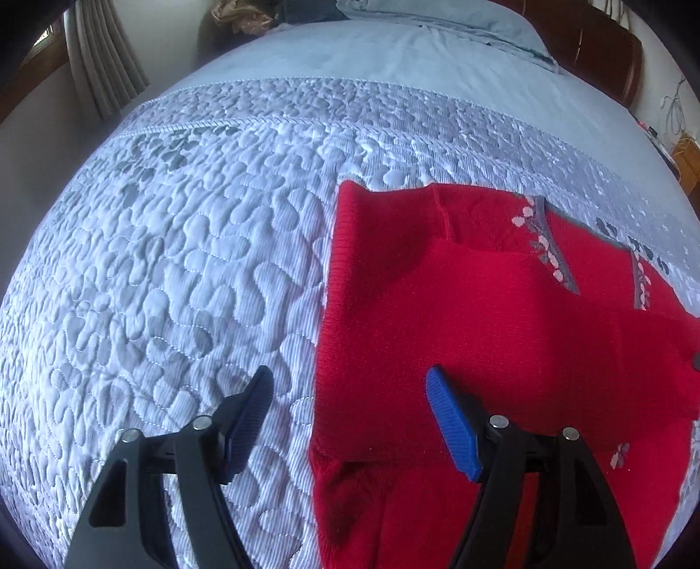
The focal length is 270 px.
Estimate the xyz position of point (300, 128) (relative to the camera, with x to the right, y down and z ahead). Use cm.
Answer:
(-4.9, -17.2, 23.1)

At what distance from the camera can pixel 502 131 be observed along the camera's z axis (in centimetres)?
26.0

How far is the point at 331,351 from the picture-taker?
4.91 inches

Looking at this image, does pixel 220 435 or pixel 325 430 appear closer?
pixel 220 435

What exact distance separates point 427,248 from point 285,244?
0.089 meters

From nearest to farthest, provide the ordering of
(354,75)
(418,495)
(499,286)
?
(418,495) < (499,286) < (354,75)

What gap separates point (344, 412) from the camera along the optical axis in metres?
0.113

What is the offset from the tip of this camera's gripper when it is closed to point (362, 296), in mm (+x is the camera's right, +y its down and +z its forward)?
(7, -36, 5)

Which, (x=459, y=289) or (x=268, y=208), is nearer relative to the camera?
(x=459, y=289)

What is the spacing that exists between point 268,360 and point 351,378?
0.158 ft

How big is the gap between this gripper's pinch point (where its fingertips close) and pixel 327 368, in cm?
1.3

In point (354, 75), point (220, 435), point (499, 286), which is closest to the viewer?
point (220, 435)

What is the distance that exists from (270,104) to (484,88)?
14.51 inches

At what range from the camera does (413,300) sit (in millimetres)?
138

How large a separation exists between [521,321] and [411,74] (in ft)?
1.410

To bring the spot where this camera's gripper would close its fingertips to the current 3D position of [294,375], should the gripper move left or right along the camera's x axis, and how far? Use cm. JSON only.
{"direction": "left", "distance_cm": 2.8}

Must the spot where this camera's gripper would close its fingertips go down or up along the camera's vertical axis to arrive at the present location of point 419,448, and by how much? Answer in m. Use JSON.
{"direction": "down", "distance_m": 0.036}

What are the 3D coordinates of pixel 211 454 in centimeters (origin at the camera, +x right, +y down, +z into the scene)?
(-3.9, 4.5, 6.0)

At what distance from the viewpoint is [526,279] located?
133 millimetres

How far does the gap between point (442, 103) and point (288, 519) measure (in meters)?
0.438

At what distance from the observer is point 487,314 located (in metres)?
0.132

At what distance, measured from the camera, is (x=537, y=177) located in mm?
219

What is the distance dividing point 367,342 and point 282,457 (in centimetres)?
7.3

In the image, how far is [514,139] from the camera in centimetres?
25.5

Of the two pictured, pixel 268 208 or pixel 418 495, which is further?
pixel 268 208

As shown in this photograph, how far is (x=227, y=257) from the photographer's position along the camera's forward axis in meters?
0.162

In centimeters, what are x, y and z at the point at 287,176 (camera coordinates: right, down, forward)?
(-4.9, -9.8, 19.6)
